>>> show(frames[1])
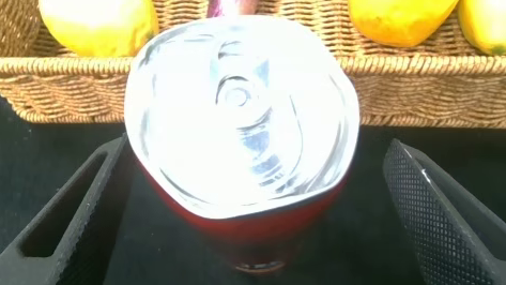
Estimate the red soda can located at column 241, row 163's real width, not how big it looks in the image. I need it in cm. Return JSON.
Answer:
{"estimate_cm": 5.5}
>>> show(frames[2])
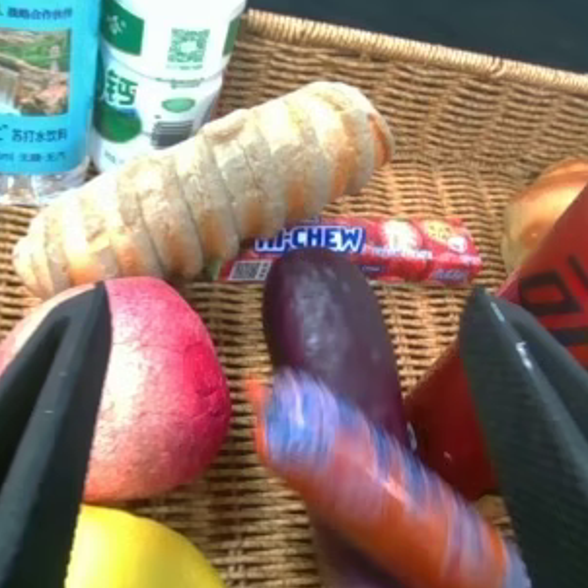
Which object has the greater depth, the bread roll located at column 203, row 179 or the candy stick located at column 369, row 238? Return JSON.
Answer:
{"estimate": "candy stick"}
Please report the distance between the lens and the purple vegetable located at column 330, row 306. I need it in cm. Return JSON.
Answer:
{"estimate_cm": 22.8}
